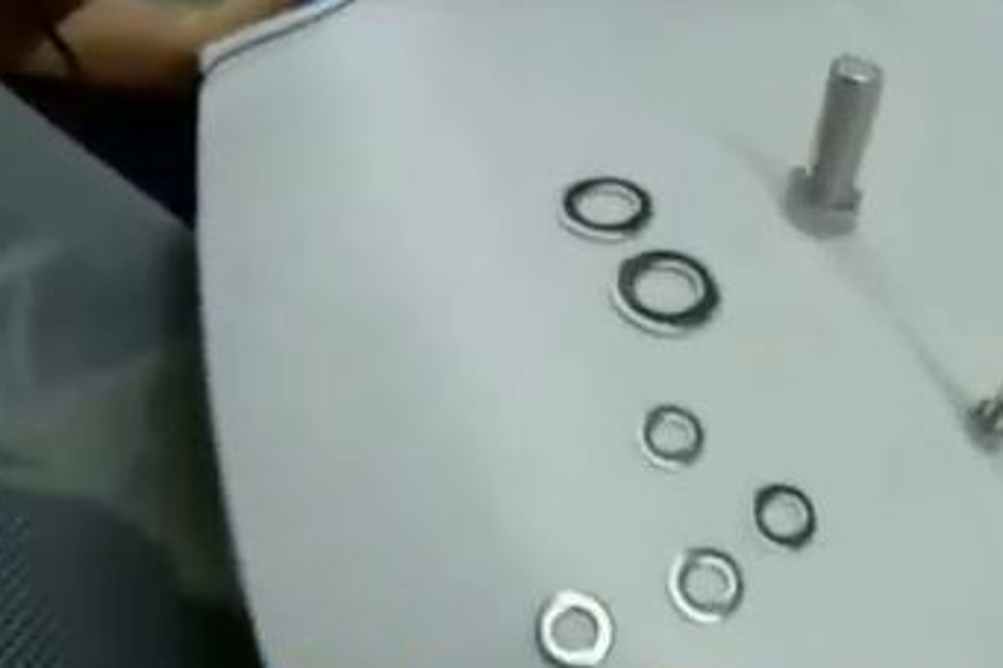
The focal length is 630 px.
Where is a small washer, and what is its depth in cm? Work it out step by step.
Location: (569, 607)
Edges: (539, 631), (613, 631)
Span in the image = 613 - 539 = 74 px
Actual span ≈ 1.8 cm
Depth = focal length × actual span / span in the image = 630 × 1.8 / 74 = 15.3 cm
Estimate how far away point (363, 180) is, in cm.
24.9
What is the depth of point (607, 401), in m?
0.179
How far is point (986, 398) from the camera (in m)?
0.168
